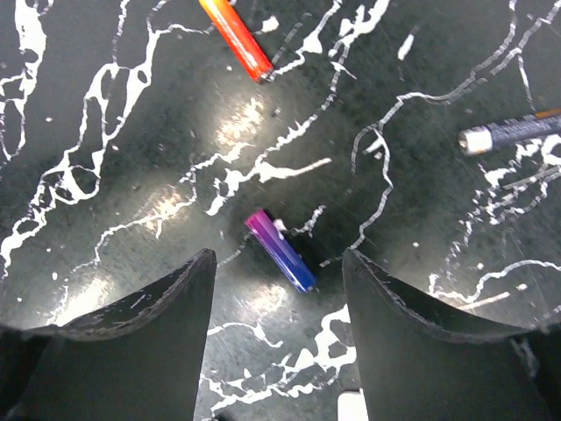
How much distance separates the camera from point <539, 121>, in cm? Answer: around 13.3 centimeters
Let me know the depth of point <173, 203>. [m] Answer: around 0.173 meters
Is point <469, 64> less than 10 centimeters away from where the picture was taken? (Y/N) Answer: N
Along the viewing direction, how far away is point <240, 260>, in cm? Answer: around 17.2 centimeters
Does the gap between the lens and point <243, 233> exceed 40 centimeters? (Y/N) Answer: N
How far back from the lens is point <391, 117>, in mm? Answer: around 150 millimeters
